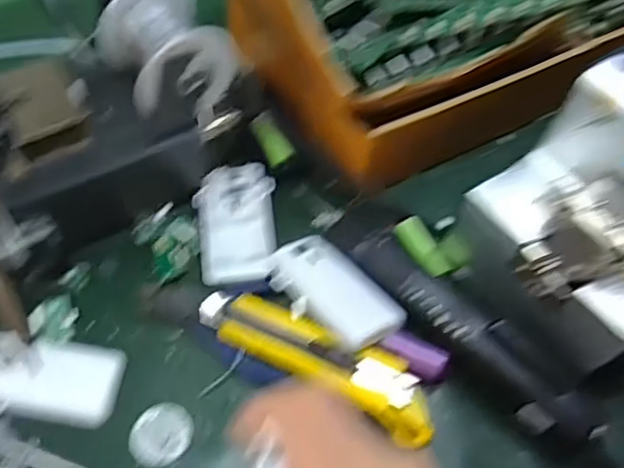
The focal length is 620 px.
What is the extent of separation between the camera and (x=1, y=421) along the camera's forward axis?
0.356 metres

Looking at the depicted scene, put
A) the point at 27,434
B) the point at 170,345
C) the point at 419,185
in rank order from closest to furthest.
1. the point at 27,434
2. the point at 170,345
3. the point at 419,185

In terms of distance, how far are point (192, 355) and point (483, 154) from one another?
0.953ft

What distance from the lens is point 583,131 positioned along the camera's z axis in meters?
0.388

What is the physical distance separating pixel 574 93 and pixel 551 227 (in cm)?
7.7

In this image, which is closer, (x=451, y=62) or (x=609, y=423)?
(x=609, y=423)

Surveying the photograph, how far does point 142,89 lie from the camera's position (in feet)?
1.216

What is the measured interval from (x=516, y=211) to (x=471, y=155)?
0.424ft

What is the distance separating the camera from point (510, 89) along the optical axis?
0.491 meters

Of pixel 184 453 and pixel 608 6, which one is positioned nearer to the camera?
pixel 184 453

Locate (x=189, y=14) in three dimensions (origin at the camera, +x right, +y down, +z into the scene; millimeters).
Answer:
(-81, -144, 406)

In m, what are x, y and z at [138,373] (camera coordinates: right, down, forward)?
(-0.112, 0.090, 0.386)

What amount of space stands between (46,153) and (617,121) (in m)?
0.334

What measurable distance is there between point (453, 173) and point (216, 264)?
0.226m

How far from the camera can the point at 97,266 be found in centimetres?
42.0

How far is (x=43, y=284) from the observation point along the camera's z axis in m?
0.377

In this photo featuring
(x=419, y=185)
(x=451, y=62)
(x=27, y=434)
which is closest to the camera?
(x=27, y=434)

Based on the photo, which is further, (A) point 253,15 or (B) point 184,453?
(A) point 253,15

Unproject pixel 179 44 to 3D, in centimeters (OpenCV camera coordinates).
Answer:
(-7.9, -11.2, 36.5)

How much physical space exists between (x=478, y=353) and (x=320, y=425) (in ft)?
0.522

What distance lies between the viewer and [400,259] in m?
0.420

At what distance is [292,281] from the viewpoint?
41.7cm

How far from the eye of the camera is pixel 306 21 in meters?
0.435
